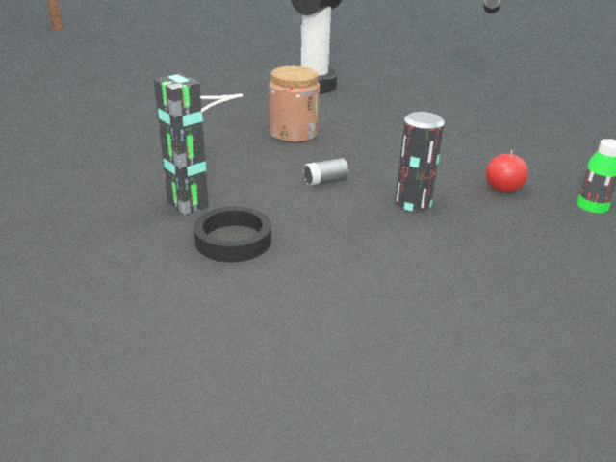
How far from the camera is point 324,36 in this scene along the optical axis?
1229 millimetres

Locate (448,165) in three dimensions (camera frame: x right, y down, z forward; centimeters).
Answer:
(23.3, -11.0, 98.0)

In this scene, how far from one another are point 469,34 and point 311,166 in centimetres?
113.2

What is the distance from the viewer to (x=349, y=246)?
2.491ft

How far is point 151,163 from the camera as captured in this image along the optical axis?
95.5 centimetres

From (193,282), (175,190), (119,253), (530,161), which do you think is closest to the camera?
(193,282)

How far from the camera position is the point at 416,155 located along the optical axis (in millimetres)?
791

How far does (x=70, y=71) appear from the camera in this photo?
1356 mm

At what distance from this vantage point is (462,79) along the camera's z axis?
1.388 meters

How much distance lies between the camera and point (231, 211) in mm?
783

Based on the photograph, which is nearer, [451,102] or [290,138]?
[290,138]

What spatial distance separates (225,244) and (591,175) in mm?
528

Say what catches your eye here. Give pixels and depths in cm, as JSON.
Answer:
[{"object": "box", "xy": [182, 142], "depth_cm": 76.1}]

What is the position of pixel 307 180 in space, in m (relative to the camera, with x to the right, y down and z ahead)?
(-0.001, -0.078, 0.903)

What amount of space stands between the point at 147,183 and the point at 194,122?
0.178 meters

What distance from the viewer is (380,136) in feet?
3.537

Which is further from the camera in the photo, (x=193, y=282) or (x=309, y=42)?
(x=309, y=42)

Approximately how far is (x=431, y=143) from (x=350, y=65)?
0.740 meters
